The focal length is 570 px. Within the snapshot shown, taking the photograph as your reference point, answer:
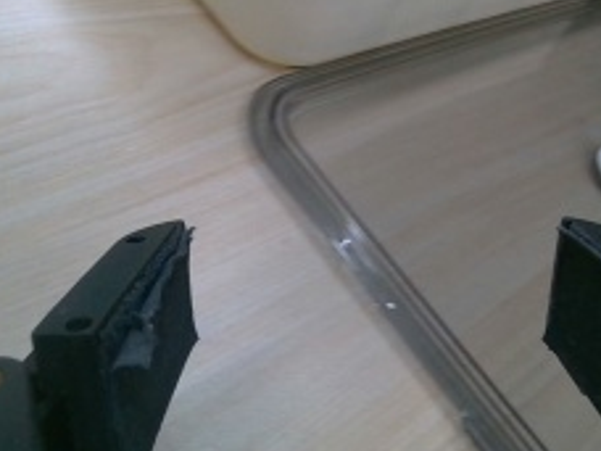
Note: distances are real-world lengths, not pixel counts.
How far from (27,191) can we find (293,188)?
80mm

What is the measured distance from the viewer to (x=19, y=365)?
0.229 feet

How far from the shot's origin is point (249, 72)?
0.22 meters

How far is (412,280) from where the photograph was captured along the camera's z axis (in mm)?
185

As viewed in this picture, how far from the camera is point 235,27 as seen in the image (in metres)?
0.21

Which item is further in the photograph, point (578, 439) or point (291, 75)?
point (291, 75)

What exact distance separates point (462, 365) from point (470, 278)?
0.03 metres

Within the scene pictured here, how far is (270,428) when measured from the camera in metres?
0.15

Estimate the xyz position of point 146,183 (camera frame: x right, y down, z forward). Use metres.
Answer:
(-0.047, -0.013, 0.176)

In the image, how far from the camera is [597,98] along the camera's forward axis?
280 millimetres

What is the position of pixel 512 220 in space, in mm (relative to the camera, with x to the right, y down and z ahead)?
(80, -2, 213)

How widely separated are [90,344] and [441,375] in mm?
126

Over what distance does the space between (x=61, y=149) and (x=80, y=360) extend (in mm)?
122

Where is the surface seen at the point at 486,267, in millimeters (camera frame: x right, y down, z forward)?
(65, 15, 197)

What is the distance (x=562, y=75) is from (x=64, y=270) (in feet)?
0.82

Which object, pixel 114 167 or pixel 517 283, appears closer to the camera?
pixel 114 167

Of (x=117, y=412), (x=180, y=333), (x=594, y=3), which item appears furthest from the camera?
(x=594, y=3)

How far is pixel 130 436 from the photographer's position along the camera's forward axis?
74 millimetres

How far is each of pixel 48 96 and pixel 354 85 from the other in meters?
0.11

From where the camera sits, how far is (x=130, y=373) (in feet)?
0.24

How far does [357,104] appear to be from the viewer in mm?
223

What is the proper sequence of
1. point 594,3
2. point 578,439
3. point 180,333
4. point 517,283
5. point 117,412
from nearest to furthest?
point 117,412 < point 180,333 < point 578,439 < point 517,283 < point 594,3

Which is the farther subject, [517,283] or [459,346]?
[517,283]
